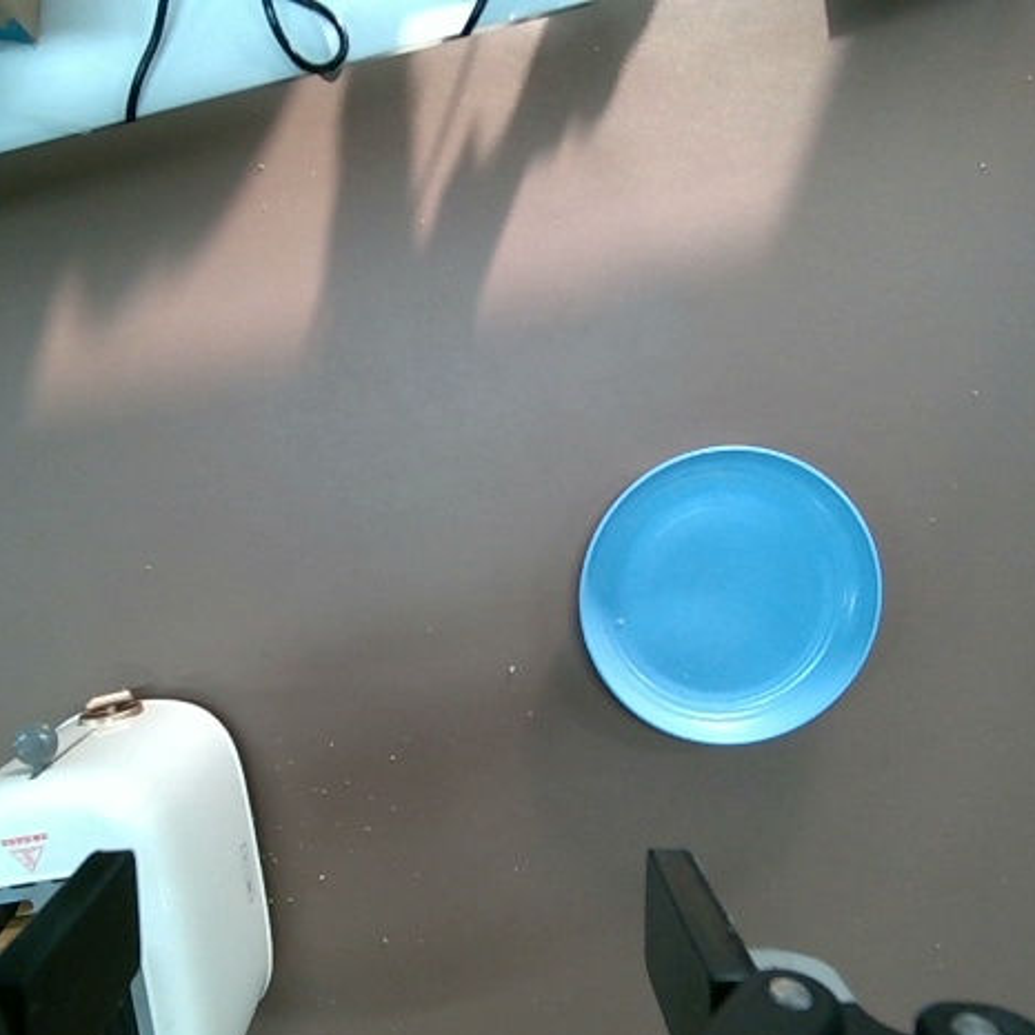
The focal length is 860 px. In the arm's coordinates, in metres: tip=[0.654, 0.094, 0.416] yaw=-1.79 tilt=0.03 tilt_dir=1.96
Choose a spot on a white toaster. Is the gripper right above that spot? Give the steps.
White toaster: at (134, 776)
Spot straight below the gripper: (448, 569)
Error right in the picture ≈ -0.165 m
Error up in the picture ≈ -0.088 m
Picture right, in the arm's axes = (cos(yaw), sin(yaw)) = (cos(-1.79), sin(-1.79)) = (-0.217, -0.976)
Picture up, in the arm's axes = (-sin(yaw), cos(yaw)) = (0.976, -0.217)
Move = error right * picture right + error up * picture up = -0.165 * (-0.217, -0.976) + (-0.088) * (0.976, -0.217) = (-0.050, 0.180) m
Target = tip + move = (0.654, 0.094) + (-0.050, 0.180) = (0.604, 0.274) m
Length of the move = sqrt((-0.050)^2 + 0.180^2) = 0.187 m
Lined up (within 0.02 m)? 0.187 >= 0.02, so no
